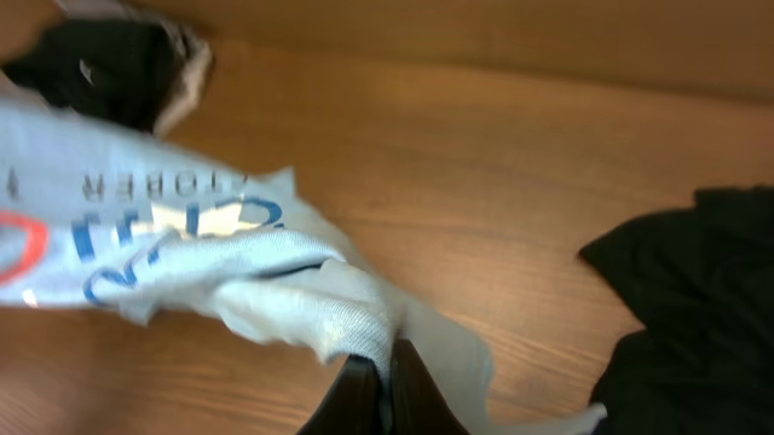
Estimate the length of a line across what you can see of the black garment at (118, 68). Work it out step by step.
True size: about 23.2 cm
Edges: (36, 46), (171, 83)
Size in the image = sqrt((171 - 36)^2 + (83 - 46)^2) = 140 px
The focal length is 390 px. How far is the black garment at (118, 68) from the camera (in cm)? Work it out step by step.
Distance from the camera = focal length * true size / size in the image = 390 * 23.2 / 140 = 64.6 cm
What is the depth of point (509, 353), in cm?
47.0
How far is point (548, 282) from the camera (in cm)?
49.0
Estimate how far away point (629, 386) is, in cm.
42.2
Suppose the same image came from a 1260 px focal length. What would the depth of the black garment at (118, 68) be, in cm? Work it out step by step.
Distance from the camera = focal length * true size / size in the image = 1260 * 23.2 / 140 = 208.8 cm
